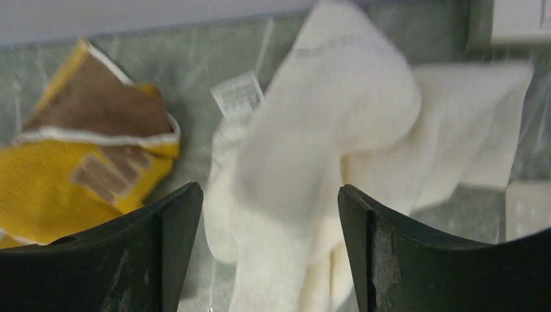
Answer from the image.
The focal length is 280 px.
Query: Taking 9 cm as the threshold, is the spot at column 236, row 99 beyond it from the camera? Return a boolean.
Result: True
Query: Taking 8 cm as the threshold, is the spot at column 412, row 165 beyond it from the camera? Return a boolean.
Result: True
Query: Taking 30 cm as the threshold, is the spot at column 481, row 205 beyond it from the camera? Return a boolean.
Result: False
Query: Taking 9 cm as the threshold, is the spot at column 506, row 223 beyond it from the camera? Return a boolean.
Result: True
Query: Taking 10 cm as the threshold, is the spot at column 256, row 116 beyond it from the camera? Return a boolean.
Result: True
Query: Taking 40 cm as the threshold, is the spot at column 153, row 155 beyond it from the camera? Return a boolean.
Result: False
